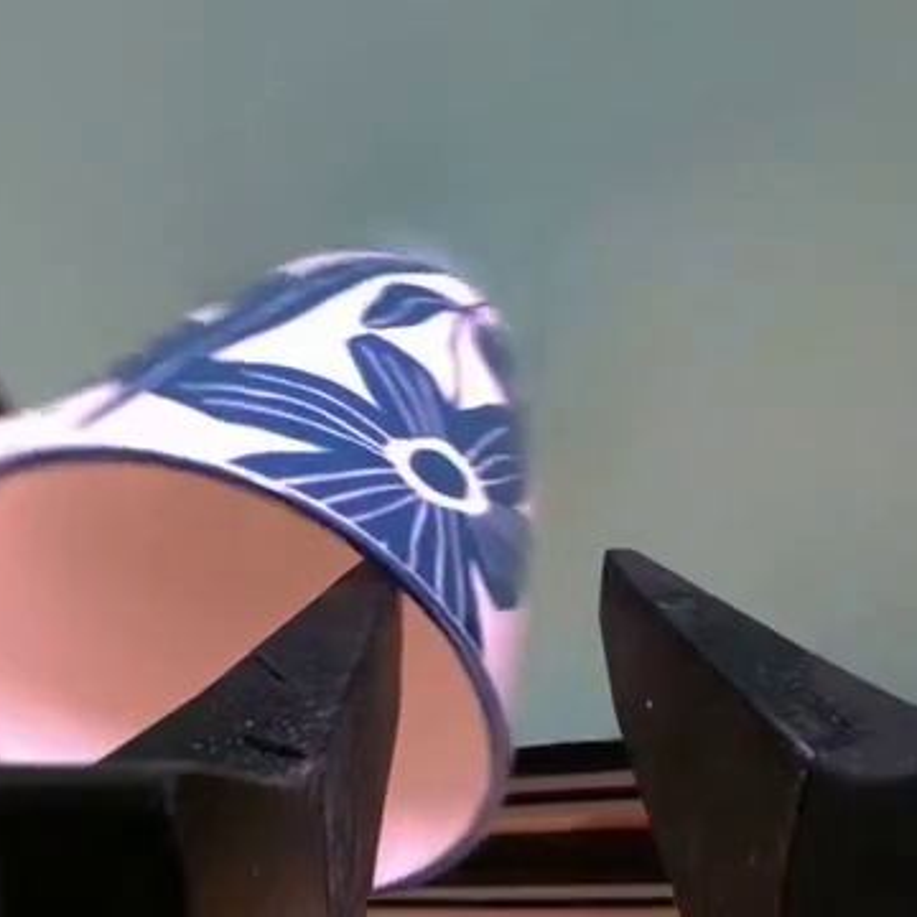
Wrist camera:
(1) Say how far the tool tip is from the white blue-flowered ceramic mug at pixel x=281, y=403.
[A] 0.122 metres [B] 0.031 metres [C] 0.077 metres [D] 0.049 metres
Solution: D
